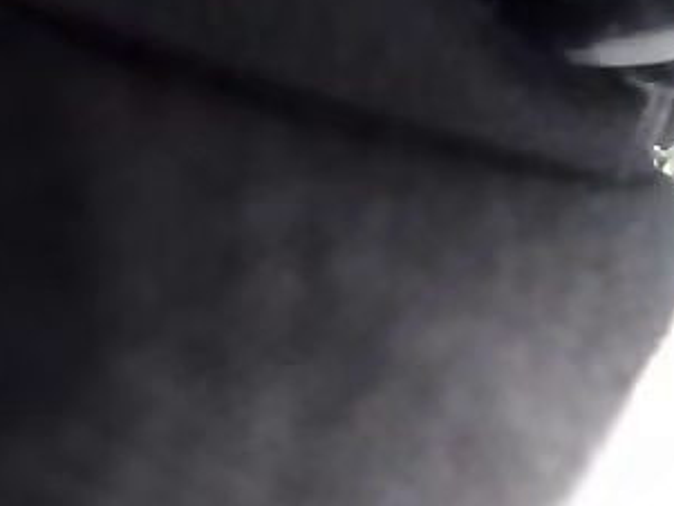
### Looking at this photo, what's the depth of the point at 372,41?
60 mm.

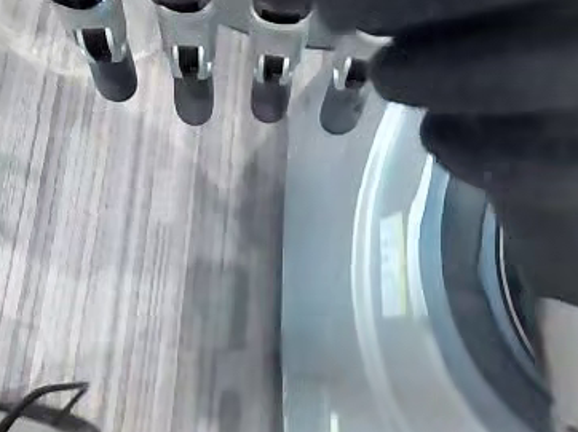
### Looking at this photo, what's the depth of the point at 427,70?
60 mm.

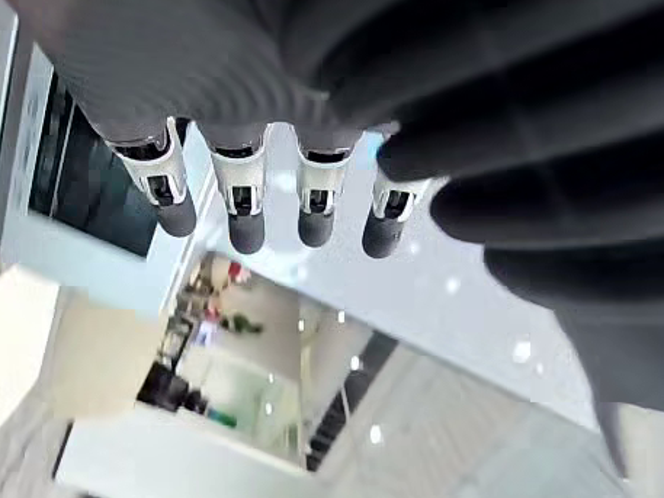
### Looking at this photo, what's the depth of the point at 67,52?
106 mm.

